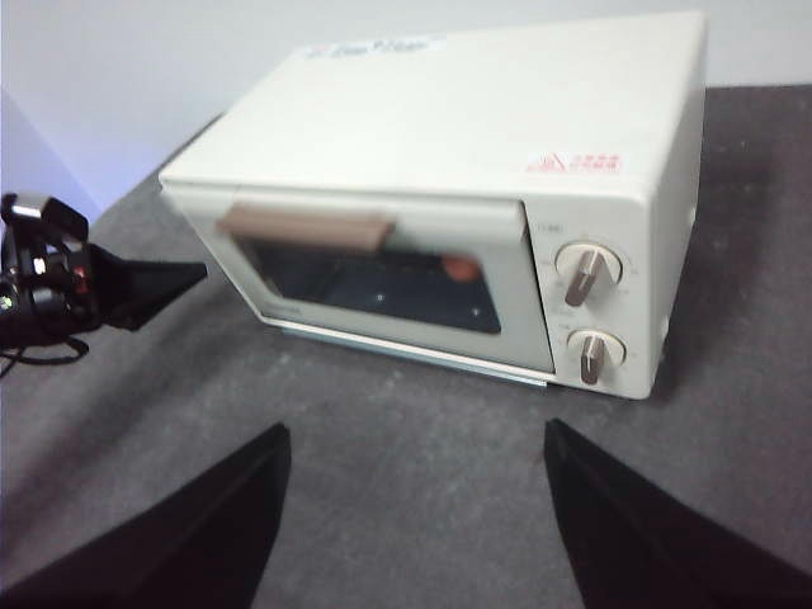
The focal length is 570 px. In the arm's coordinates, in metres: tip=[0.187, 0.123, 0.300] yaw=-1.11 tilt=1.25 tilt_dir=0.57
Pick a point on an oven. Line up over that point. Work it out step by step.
Oven: at (445, 192)
Going straight down, the gripper lands: below the picture
Error right in the picture: about -0.004 m
Error up in the picture: about 0.213 m
Picture right, in the arm's axes = (cos(yaw), sin(yaw)) = (cos(-1.11), sin(-1.11)) = (0.445, -0.896)
Picture up, in the arm's axes = (-sin(yaw), cos(yaw)) = (0.896, 0.445)
Move = error right * picture right + error up * picture up = -0.004 * (0.445, -0.896) + 0.213 * (0.896, 0.445) = (0.189, 0.098) m
Target = tip + move = (0.187, 0.123) + (0.189, 0.098) = (0.376, 0.221) m
Distance to move = sqrt(0.189^2 + 0.098^2) = 0.213 m
Already lined up (within 0.02 m)? 0.213 >= 0.02, so no
